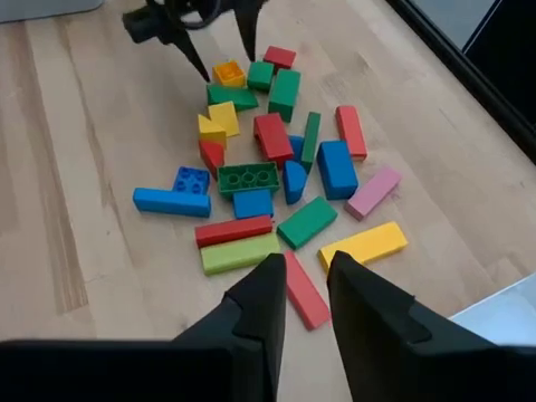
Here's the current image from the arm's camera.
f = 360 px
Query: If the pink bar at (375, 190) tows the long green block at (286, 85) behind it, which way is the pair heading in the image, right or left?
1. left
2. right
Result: 2
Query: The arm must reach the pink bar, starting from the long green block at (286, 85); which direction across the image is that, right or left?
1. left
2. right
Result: 2
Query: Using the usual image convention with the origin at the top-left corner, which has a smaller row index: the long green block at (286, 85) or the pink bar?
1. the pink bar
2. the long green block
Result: 2
